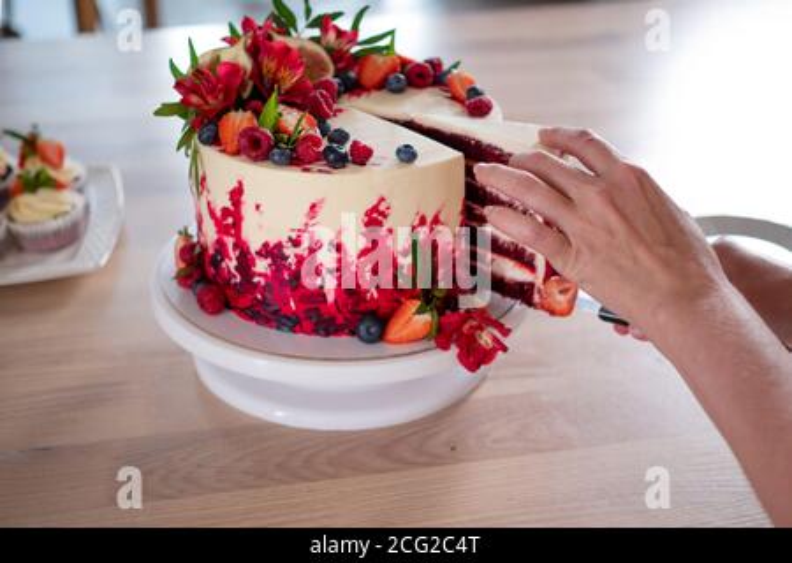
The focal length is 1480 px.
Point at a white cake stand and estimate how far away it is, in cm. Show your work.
Location: (310, 368)
Endpoints: (159, 322), (472, 389)
Size in pixels = √((472 − 159)² + (389 − 322)²) = 320 px
Physical size ≈ 22.8 cm
Depth = focal length × physical size / size in pixels = 1480 × 22.8 / 320 = 105.5 cm
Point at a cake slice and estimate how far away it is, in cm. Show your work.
Location: (477, 196)
Endpoints: (460, 116), (551, 314)
Size in pixels = √((551 − 460)² + (314 − 116)²) = 218 px
Physical size ≈ 16.3 cm
Depth = focal length × physical size / size in pixels = 1480 × 16.3 / 218 = 110.7 cm
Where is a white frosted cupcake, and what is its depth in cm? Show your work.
Location: (46, 219)
Endpoints: (9, 224), (85, 212)
Size in pixels = √((85 − 9)² + (224 − 212)²) = 77 px
Physical size ≈ 6.7 cm
Depth = focal length × physical size / size in pixels = 1480 × 6.7 / 77 = 128.8 cm
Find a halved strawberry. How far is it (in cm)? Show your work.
Location: (407, 324)
Endpoints: (384, 340), (430, 314)
Size in pixels = √((430 − 384)² + (340 − 314)²) = 53 px
Physical size ≈ 3.7 cm
Depth = focal length × physical size / size in pixels = 1480 × 3.7 / 53 = 103.3 cm
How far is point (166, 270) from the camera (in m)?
1.133
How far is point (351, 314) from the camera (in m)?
1.059
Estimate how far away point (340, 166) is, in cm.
103.2
